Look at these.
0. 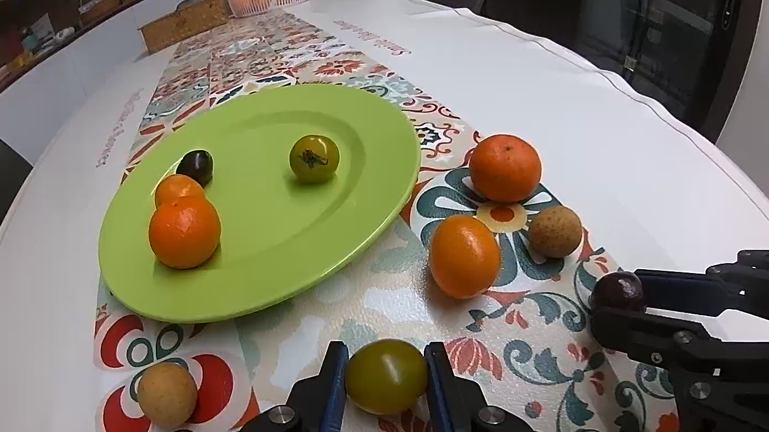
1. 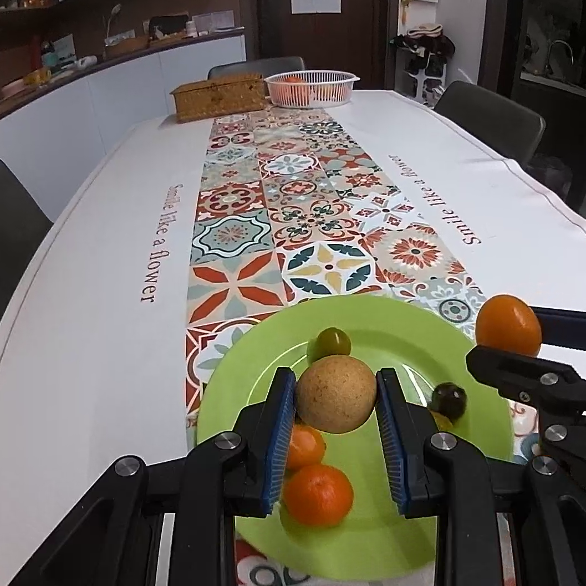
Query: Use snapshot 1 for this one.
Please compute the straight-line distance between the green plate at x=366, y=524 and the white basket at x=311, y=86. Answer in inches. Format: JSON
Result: {"result_in": 35.6}
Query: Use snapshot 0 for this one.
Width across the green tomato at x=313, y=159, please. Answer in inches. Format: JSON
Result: {"result_in": 1.1}
